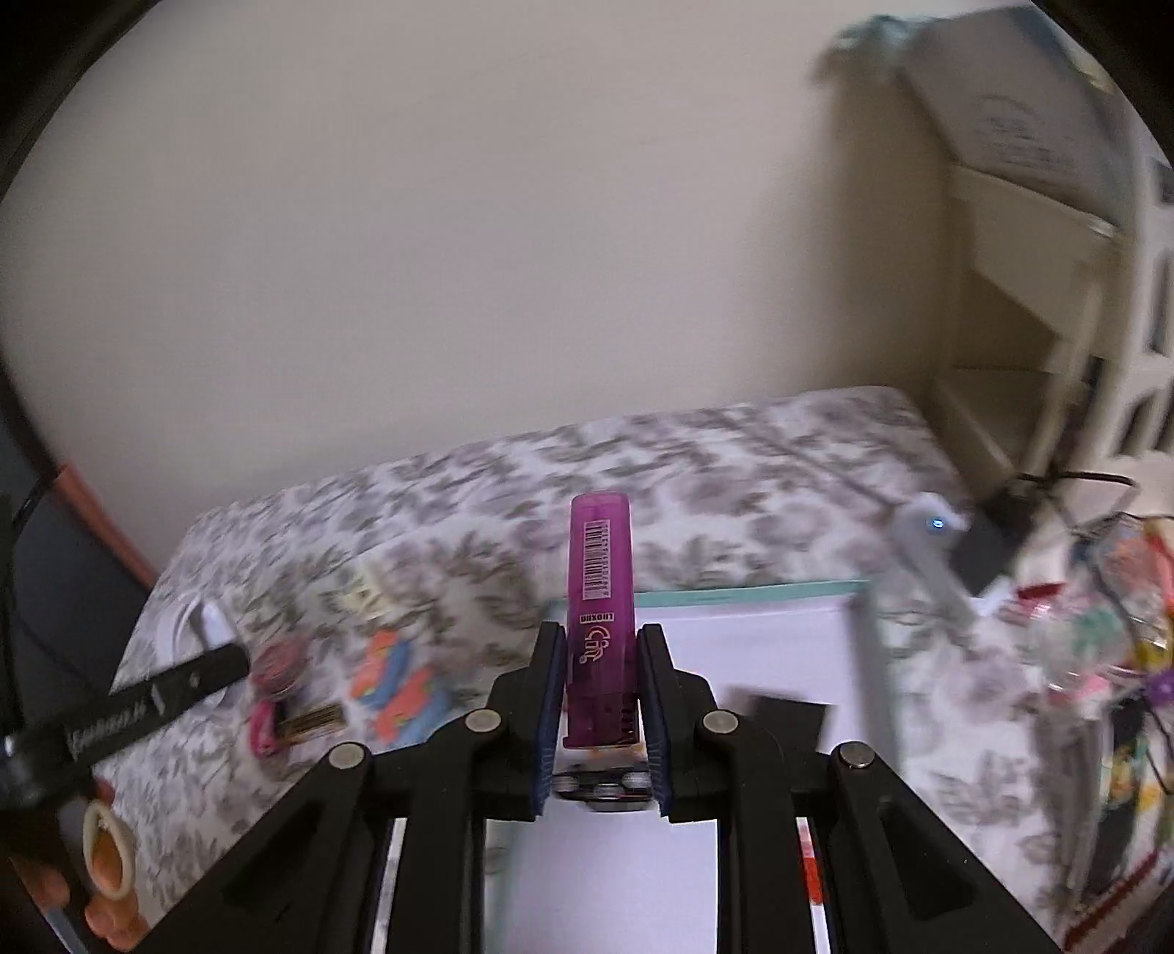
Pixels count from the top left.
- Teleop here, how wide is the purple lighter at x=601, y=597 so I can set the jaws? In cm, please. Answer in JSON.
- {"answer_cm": 1.8}
